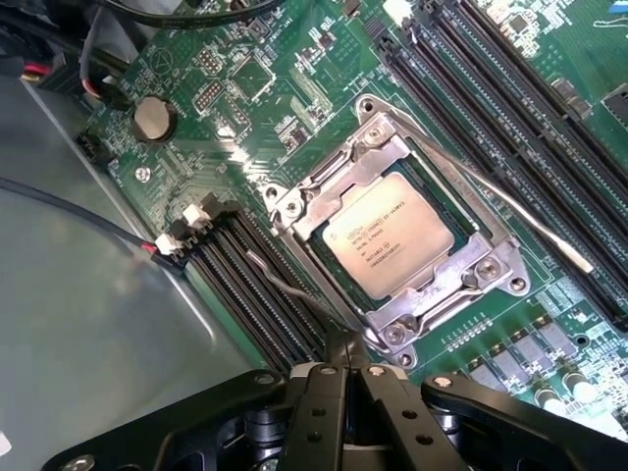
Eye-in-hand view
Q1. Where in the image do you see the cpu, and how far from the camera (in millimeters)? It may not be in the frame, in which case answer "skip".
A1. (390, 235), 156 millimeters

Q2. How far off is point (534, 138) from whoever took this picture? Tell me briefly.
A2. Relative to the camera, point (534, 138) sits at a depth of 144 millimeters.

